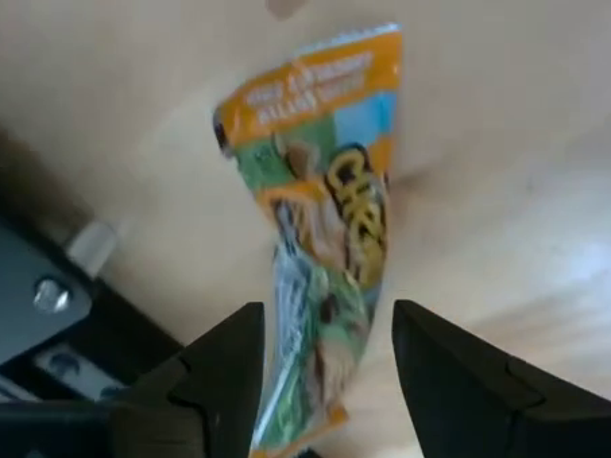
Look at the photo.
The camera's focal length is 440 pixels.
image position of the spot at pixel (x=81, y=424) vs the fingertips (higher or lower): lower
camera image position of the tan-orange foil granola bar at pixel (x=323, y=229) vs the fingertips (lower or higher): higher
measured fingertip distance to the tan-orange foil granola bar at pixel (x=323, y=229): 2.4 centimeters
